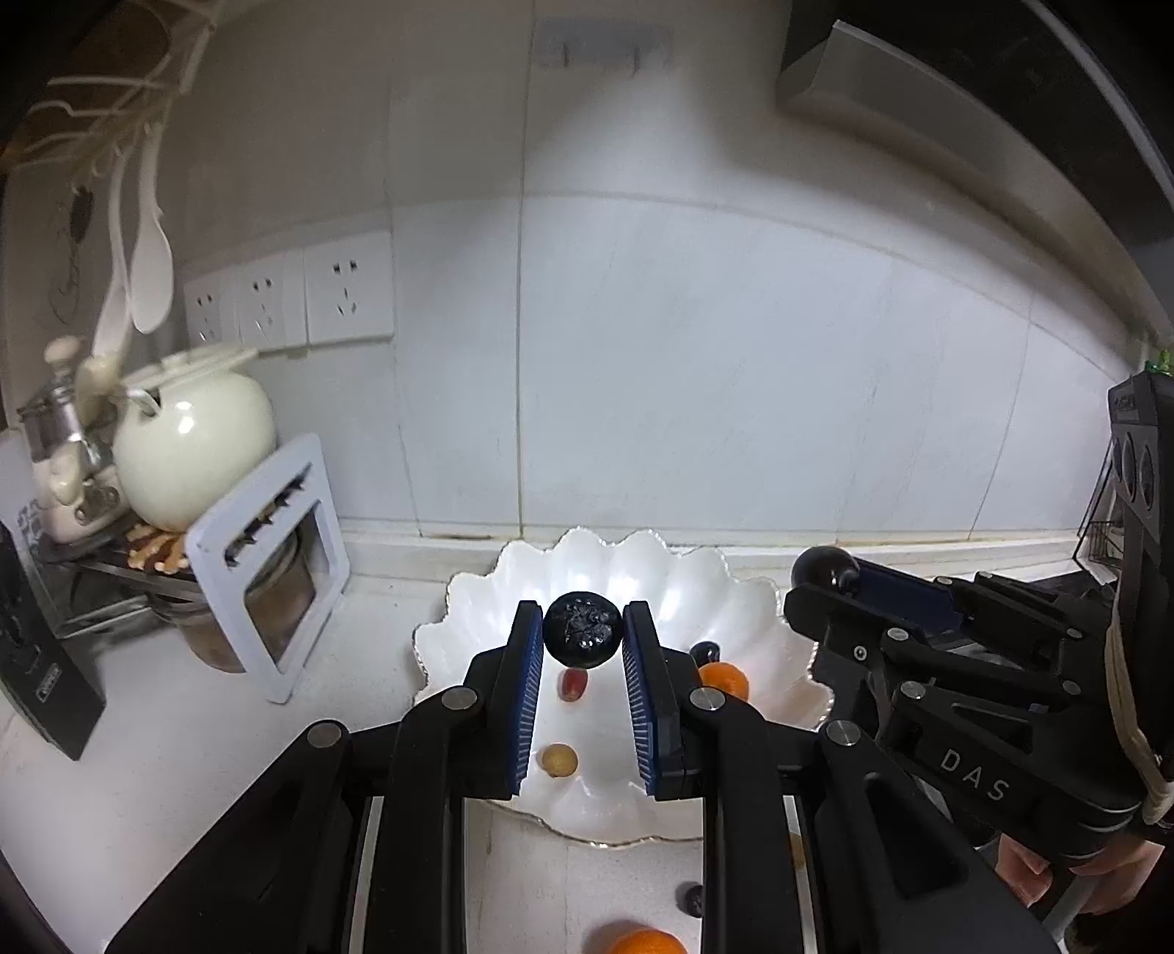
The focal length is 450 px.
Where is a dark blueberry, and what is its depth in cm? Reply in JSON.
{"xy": [580, 627], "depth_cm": 11.6}
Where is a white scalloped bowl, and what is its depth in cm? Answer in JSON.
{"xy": [690, 591], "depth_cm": 39.3}
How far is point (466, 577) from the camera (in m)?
0.342
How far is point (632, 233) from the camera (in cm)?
30.8
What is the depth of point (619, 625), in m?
0.119
